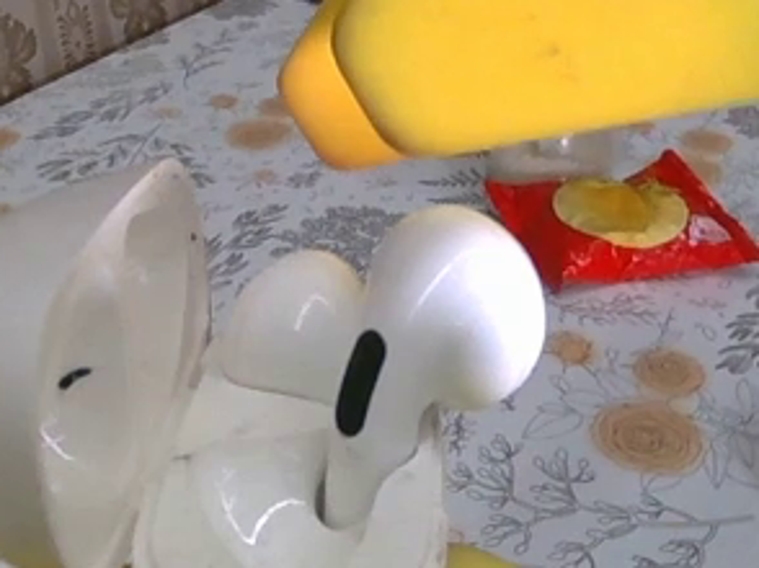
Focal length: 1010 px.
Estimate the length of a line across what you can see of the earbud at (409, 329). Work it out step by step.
Physical size ≈ 2.0 cm
Endpoints: (311, 398), (523, 251)
Size in pixels = √((523 − 311)² + (398 − 251)²) = 258 px
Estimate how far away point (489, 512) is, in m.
0.342
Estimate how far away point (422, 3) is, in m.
0.083
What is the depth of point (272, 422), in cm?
7.6
